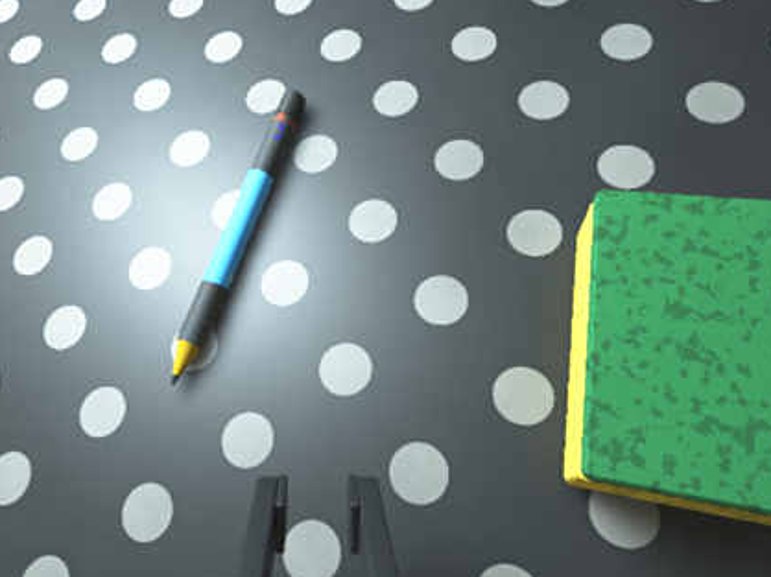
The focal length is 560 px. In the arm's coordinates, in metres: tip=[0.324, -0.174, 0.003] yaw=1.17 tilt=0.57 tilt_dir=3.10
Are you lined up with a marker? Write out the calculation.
Marker: pixel (237, 233)
Going straight down, the gripper lands at: (339, 500)
Error right in the picture ≈ -0.040 m
Error up in the picture ≈ 0.104 m
Picture right, in the arm's axes = (cos(yaw), sin(yaw)) = (cos(1.17), sin(1.17)) = (0.390, 0.921)
Picture up, in the arm's axes = (-sin(yaw), cos(yaw)) = (-0.921, 0.390)
Move = error right × picture right + error up × picture up = -0.040 × (0.390, 0.921) + 0.104 × (-0.921, 0.390) = (-0.111, 0.004) m
Goal = tip + move = (0.324, -0.174) + (-0.111, 0.004) = (0.213, -0.170) m
Length of the move = √((-0.111)² + 0.004²) = 0.111 m
Lined up (within 0.02 m)? 0.111 ≥ 0.02, so no
